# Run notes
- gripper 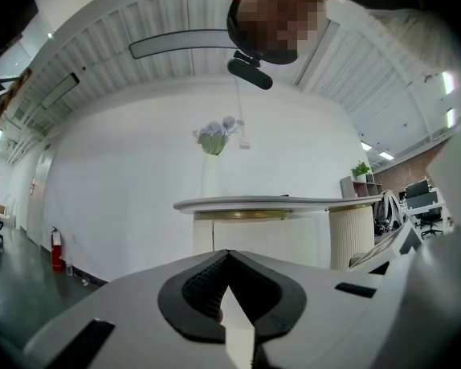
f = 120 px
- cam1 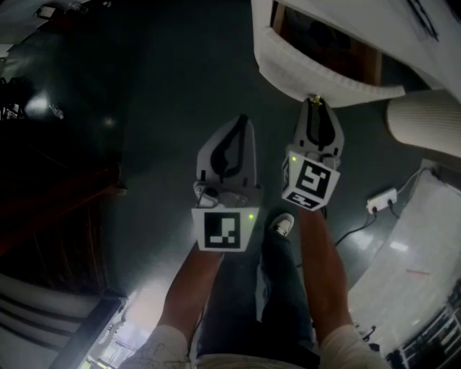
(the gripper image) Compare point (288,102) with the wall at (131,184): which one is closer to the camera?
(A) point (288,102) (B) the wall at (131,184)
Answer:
(B) the wall at (131,184)
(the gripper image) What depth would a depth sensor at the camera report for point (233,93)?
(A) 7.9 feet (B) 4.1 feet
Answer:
(B) 4.1 feet
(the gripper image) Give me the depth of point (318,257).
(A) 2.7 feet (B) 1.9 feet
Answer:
(A) 2.7 feet
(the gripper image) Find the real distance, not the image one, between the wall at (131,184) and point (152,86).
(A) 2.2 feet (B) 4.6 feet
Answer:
(B) 4.6 feet
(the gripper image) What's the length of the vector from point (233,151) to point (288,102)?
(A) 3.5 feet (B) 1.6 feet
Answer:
(A) 3.5 feet
